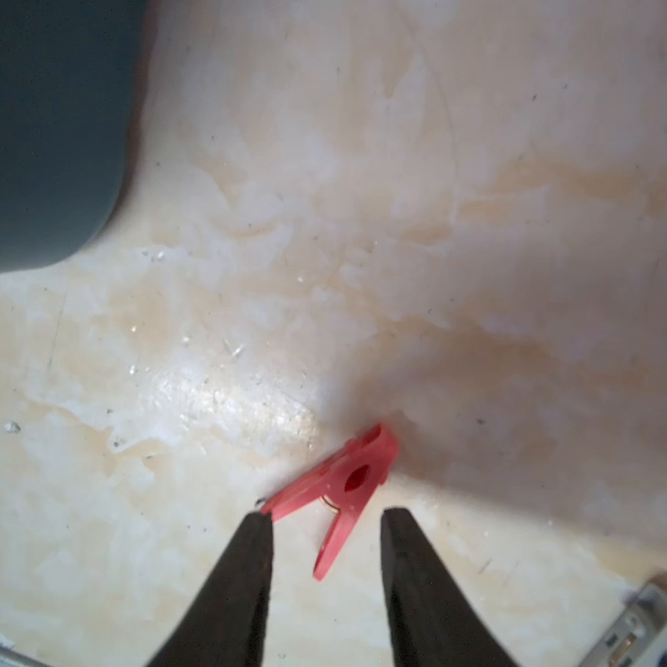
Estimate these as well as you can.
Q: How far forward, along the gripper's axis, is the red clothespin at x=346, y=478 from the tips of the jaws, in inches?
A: I'd say 1.2 in.
